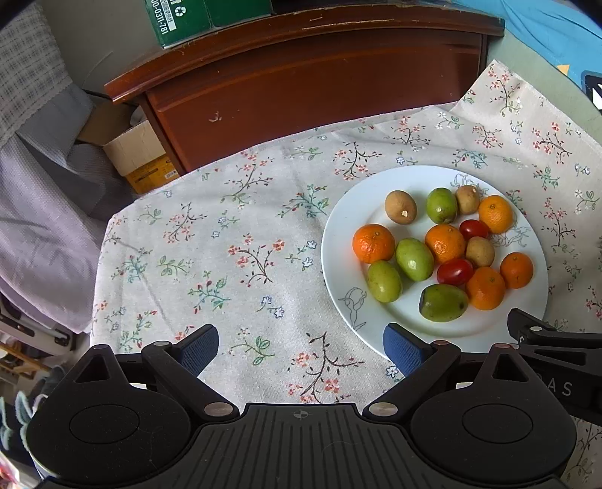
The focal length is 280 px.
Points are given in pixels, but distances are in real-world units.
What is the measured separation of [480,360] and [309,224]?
19.7 centimetres

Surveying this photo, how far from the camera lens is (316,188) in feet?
0.926

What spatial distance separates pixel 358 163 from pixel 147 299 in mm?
261

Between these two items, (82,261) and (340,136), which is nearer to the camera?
(340,136)

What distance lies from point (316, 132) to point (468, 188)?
0.614 feet

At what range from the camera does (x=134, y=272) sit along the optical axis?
0.874 ft

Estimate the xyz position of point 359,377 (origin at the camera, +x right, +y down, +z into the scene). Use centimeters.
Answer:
(4.0, 8.2, 18.1)

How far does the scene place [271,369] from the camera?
19.5 cm

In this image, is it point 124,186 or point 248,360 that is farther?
point 124,186

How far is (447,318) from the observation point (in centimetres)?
16.9

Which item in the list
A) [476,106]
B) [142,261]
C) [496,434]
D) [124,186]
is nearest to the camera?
[496,434]

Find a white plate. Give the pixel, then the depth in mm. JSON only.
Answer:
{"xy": [346, 229], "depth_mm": 233}

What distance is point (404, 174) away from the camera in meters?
0.257

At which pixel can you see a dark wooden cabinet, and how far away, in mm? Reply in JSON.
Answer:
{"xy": [312, 87], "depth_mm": 272}

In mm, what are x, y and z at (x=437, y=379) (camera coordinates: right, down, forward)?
(40, 35, 71)

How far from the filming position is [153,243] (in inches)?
11.28

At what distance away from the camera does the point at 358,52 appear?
0.794 feet

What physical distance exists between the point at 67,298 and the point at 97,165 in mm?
261

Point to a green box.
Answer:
(176,20)

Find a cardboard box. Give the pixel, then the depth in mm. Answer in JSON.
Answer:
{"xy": [136, 150], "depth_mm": 380}

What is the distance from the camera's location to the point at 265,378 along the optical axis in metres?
0.191
